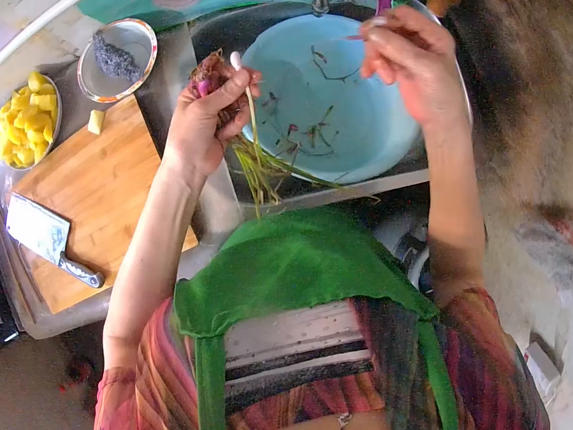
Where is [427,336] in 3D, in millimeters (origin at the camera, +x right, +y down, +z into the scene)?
(104, 87, 196)

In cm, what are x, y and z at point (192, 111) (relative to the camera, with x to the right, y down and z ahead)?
(-8.6, -9.6, 26.5)

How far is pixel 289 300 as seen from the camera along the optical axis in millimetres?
219

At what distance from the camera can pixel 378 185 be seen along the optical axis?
45.0 cm

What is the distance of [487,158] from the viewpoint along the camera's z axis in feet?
1.961

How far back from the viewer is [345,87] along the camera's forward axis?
0.612 m

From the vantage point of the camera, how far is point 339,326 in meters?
0.200

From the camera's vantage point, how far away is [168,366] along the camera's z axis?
0.190 m

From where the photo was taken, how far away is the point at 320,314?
20.8 centimetres

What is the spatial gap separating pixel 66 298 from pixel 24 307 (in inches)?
6.47

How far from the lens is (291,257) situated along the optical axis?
0.290 m

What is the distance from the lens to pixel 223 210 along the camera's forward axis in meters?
0.486

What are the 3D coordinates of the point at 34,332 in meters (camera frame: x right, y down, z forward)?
(-0.609, 0.279, 0.523)
